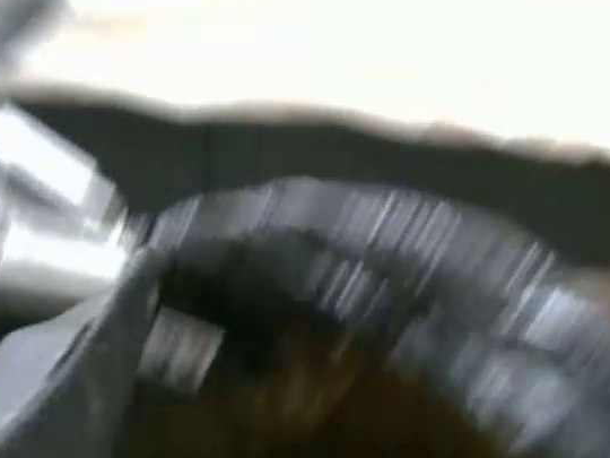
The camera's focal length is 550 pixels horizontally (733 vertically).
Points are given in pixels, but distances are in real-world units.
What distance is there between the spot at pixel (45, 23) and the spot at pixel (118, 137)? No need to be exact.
My estimate is 8 cm.
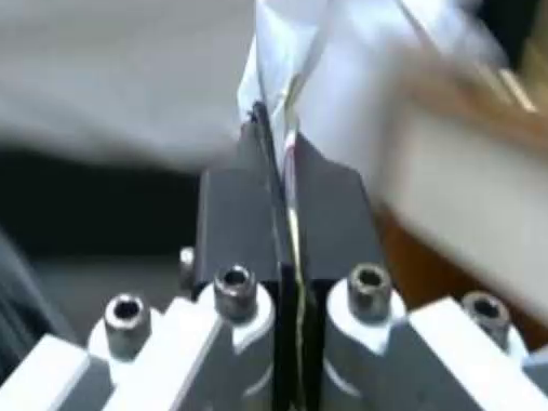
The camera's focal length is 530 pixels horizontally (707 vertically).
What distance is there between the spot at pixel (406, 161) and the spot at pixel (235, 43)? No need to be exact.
My estimate is 32 cm.
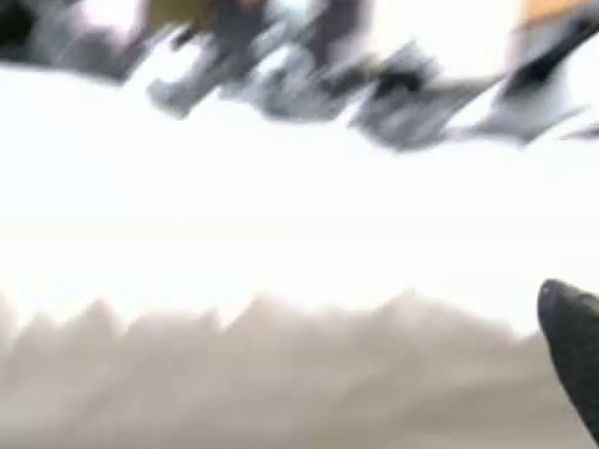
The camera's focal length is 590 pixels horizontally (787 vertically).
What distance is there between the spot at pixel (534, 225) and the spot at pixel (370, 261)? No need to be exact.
My estimate is 12 cm.
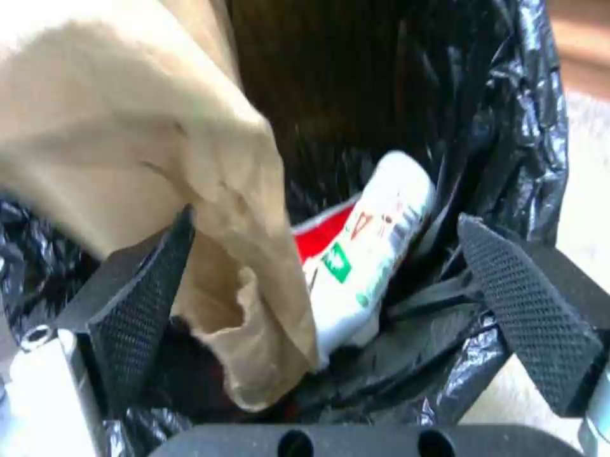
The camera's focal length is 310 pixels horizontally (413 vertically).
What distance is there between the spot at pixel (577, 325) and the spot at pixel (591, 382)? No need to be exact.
My estimate is 1 cm.
